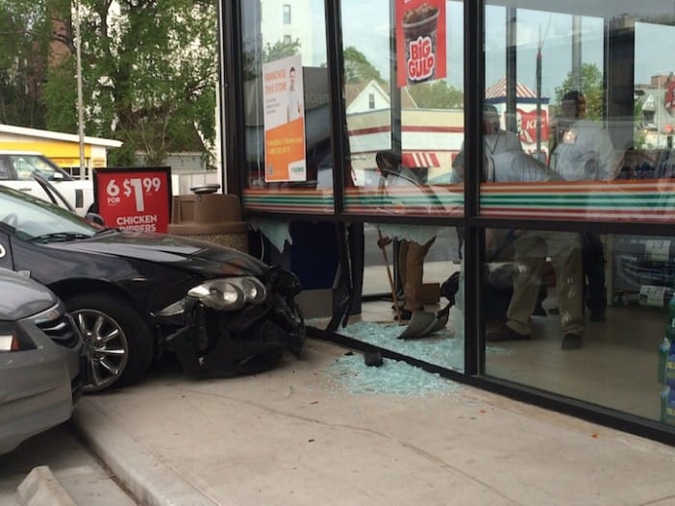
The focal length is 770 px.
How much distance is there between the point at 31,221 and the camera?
6055mm

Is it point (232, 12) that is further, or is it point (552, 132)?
point (232, 12)

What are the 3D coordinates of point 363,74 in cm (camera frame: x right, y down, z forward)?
(24, -160, 691)

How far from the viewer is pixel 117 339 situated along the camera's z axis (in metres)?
5.64

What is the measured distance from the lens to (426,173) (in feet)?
20.5

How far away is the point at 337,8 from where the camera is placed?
22.8ft

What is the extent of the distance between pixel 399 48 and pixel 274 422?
3.32m

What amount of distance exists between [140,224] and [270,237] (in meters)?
1.60

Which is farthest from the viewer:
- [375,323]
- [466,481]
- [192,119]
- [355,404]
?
[192,119]

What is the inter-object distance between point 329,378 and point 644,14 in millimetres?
3502

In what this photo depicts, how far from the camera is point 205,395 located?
5.58 meters

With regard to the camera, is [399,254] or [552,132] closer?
[552,132]

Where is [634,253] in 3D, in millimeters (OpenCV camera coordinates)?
(2115, 3, 5477)

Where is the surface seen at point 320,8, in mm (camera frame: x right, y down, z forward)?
(-158, -2293, 7199)

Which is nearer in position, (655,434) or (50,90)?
(655,434)

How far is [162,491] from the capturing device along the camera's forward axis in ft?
12.6

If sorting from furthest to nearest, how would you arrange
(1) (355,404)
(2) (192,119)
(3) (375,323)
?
(2) (192,119) > (3) (375,323) > (1) (355,404)

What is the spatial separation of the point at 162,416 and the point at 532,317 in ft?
9.30

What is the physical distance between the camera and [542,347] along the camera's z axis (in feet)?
19.3

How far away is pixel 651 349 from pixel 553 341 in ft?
2.30

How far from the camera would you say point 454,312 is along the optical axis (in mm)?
6062

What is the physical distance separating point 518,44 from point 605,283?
6.30ft

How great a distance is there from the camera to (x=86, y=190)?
1516 centimetres
